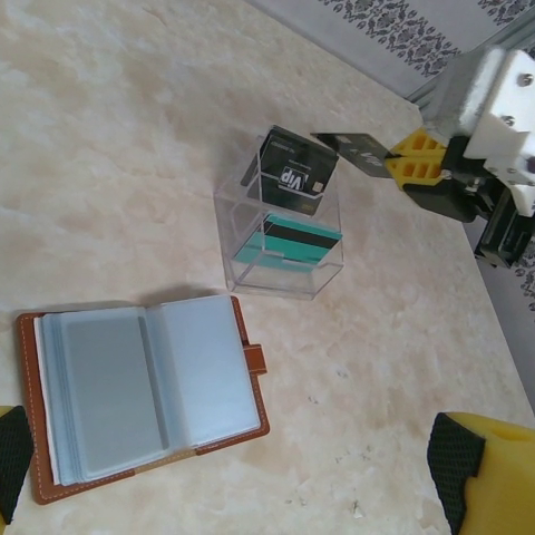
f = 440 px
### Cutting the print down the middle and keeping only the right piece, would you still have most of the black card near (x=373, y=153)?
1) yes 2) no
1) yes

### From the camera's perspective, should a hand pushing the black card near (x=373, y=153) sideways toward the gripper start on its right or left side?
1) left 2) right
2) right

